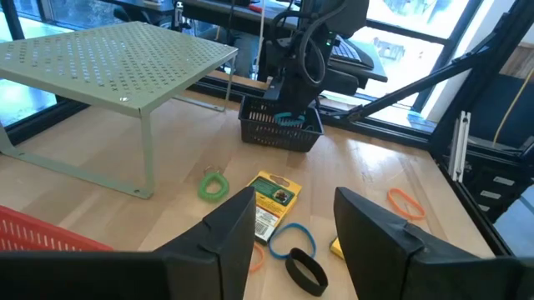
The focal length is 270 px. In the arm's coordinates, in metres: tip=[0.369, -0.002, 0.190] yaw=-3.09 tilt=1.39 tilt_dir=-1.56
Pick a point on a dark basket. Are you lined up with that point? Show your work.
Dark basket: at (262, 132)
Spot straight below the gripper: below the picture
Error right in the picture ≈ 0.007 m
Error up in the picture ≈ 0.348 m
Picture right, in the arm's axes = (cos(yaw), sin(yaw)) = (cos(-3.09), sin(-3.09)) = (-0.999, -0.052)
Picture up, in the arm's axes = (-sin(yaw), cos(yaw)) = (0.052, -0.999)
Move = error right × picture right + error up × picture up = 0.007 × (-0.999, -0.052) + 0.348 × (0.052, -0.999) = (0.011, -0.348) m
Target = tip + move = (0.369, -0.002) + (0.011, -0.348) = (0.380, -0.350) m
Length of the move = √(0.011² + (-0.348)²) = 0.348 m
Lined up (within 0.02 m)? 0.348 ≥ 0.02, so no
